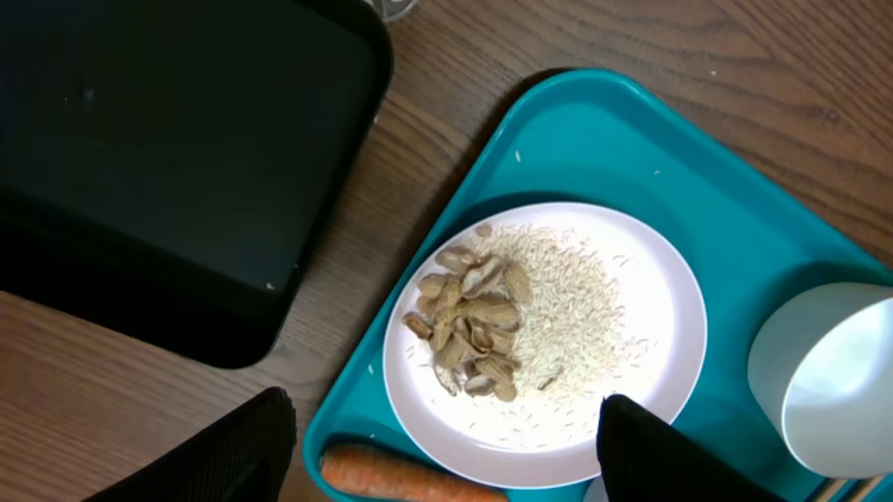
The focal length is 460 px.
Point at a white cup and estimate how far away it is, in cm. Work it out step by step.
Location: (842, 349)
Endpoints: (820, 286), (820, 473)
Size in pixels = 473 − 286 = 187 px
Actual size ≈ 11.0 cm
Depth = focal length × actual size / size in pixels = 460 × 11.0 / 187 = 27.1 cm
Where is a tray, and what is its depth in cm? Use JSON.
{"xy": [593, 145], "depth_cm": 24.2}
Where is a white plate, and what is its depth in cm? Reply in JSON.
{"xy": [507, 462], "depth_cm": 29.2}
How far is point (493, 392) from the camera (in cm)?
27.1
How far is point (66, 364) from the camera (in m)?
0.27
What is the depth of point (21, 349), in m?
0.26
